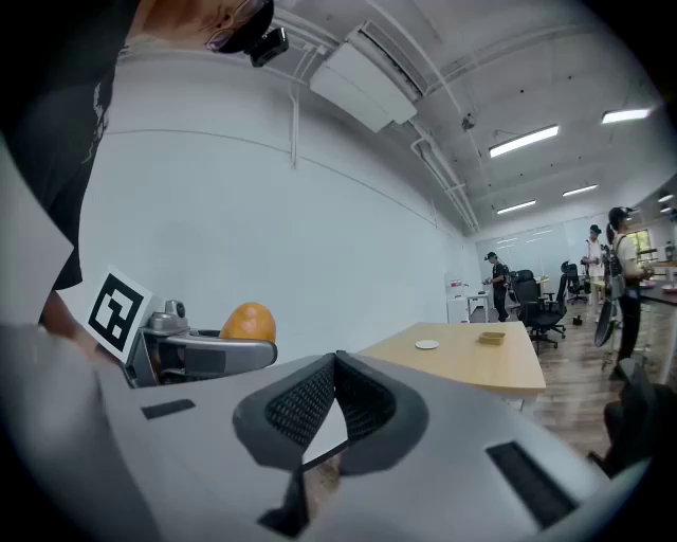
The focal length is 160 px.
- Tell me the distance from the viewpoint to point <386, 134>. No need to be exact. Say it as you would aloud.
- one hundred ninety-two centimetres
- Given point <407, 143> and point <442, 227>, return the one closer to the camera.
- point <407, 143>
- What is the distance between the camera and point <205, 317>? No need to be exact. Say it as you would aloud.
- fifty-two centimetres
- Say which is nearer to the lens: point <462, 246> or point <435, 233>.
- point <435, 233>
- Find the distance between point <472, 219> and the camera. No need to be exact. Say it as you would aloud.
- three hundred sixty-six centimetres
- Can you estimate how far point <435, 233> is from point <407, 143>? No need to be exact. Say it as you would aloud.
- one hundred fifty-four centimetres
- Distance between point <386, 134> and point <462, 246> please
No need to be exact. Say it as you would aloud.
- three hundred seventy-nine centimetres
